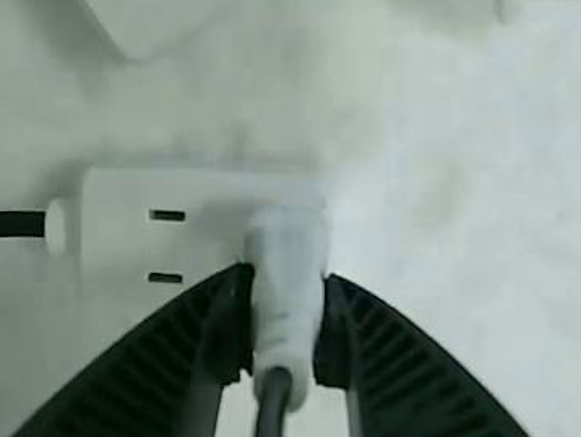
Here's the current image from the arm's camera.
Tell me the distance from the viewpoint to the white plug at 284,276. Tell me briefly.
129 mm.

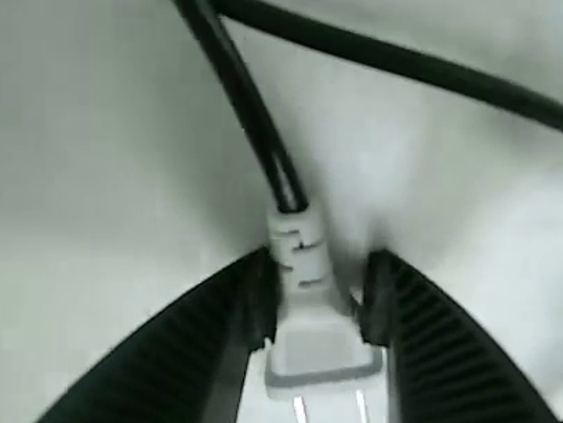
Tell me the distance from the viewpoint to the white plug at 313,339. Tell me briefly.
126 mm.

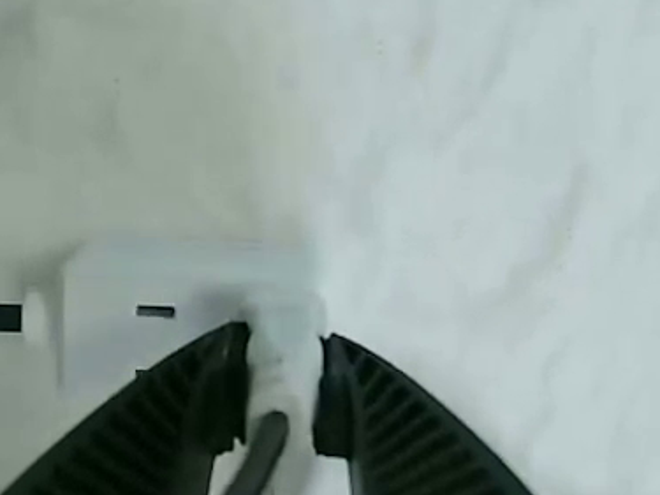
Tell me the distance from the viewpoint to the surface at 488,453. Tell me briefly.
103 mm.

